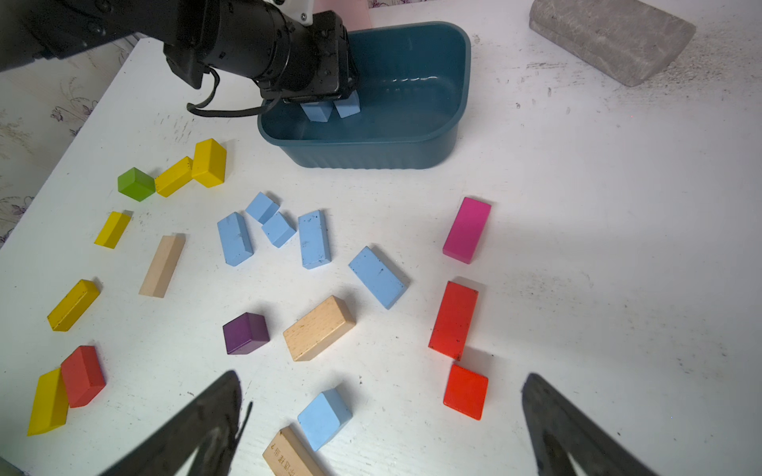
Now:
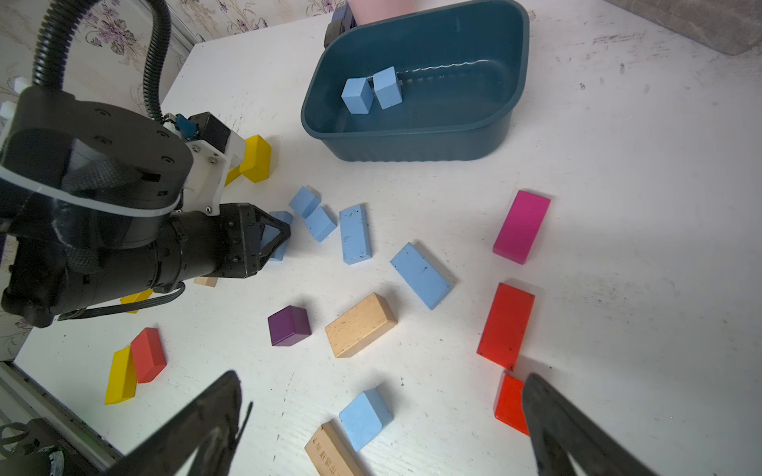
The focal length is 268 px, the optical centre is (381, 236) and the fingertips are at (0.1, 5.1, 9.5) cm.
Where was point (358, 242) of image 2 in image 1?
[317, 246]
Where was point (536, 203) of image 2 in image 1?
[479, 208]
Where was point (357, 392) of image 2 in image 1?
[316, 394]
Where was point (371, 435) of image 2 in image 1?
[330, 434]
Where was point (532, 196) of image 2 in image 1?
[476, 202]
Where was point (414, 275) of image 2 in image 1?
[371, 277]
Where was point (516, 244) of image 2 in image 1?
[463, 246]
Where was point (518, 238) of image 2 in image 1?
[464, 240]
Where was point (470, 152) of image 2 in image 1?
[423, 161]
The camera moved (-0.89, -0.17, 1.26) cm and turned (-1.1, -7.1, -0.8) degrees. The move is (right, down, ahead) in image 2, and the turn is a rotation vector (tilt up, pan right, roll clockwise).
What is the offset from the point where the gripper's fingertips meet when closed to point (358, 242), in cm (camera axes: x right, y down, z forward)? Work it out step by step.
Same point in image 1: (317, 246)
Lens distortion: small
Without the rotation = (317, 246) rotated by (1.1, 7.1, 0.8) degrees = (351, 240)
Disparity in x = 351 - 358 = -7 px, too small to triangulate
Depth by eye ≈ 29.5 cm
Right of the camera = (x - centre x) · depth / focal length = (358 - 381) · 29.5 / 268 = -2.5 cm
Down from the camera = (y - centre y) · depth / focal length = (242 - 236) · 29.5 / 268 = 0.7 cm
From the fingertips = (right, down, depth) - fingertips = (-2.5, 0.7, 29.5) - (0.1, 5.1, 9.5) = (-2.6, -4.4, 20.0) cm
Between the fingers? no
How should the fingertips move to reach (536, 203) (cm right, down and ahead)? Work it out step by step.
Same point in image 1: (479, 208)
Lens distortion: small
Without the rotation = (479, 208) rotated by (1.1, 7.1, 0.8) degrees = (519, 203)
Disparity in x = 519 - 536 = -17 px
Pixels from centre = 519 - 381 = 138 px
Depth = (focal length · move right - pixels from centre · move ahead) / disparity = (268 · (-0.89) - 138 · 1.26) / (-17) = (-238.52 - 173.88) / (-17) = -412.4 / (-17) = 24.3 cm
Right of the camera ≈ 14.0 cm
Down from the camera ≈ -2.8 cm
From the fingertips = (right, down, depth) - fingertips = (14.0, -2.8, 24.3) - (0.1, 5.1, 9.5) = (13.9, -7.9, 14.8) cm
Between the fingers? no
